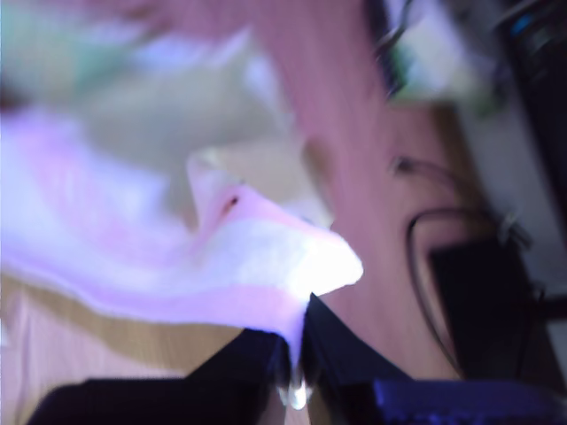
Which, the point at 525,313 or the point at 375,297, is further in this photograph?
the point at 525,313

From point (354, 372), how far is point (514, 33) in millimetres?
397

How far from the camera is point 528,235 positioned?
0.475 m

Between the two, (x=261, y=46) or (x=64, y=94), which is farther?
(x=261, y=46)

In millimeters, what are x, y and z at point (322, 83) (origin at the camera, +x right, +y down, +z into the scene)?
(29, -117, 357)

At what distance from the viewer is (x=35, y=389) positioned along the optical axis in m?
0.183

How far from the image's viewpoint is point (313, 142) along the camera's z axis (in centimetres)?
33.2

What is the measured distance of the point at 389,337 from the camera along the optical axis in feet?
1.071

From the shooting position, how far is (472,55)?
409 mm

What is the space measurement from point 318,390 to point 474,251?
38.1 centimetres

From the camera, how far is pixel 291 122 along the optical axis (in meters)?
0.322

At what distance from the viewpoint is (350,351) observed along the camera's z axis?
8.8 cm

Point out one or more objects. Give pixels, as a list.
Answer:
- tea towel [177, 258]

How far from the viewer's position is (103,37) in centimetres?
24.4

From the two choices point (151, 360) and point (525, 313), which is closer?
point (151, 360)

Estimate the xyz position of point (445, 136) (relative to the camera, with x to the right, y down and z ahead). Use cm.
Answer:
(18.1, -9.1, 46.8)

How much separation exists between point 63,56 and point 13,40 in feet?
0.080

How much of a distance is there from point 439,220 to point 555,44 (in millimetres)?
182
